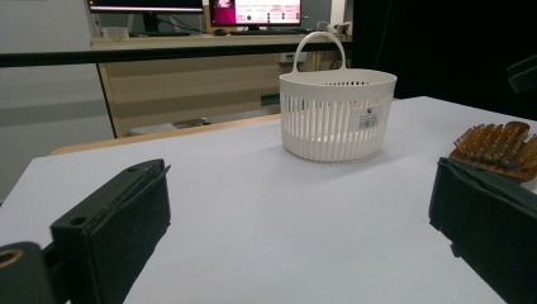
Q1. Which way should the camera pan to push the brown wooden hairbrush further from the centre of the view, right or left?
[A] right
[B] left
A1. B

Q2. Reading the picture as a north-up map, is the monitor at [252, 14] further south than the brown wooden hairbrush?
[A] yes
[B] no
A2. B

Q3. In the camera's view, should the gripper head right or left to get from the monitor to the brown wooden hairbrush?
[A] left
[B] right
A3. B

Q4. If the monitor and the brown wooden hairbrush swapped places, would the monitor look smaller to the camera afterward?
[A] no
[B] yes
A4. A

Q5. Pulled directly away from the camera, would the monitor lead the way ahead of the brown wooden hairbrush?
[A] no
[B] yes
A5. B

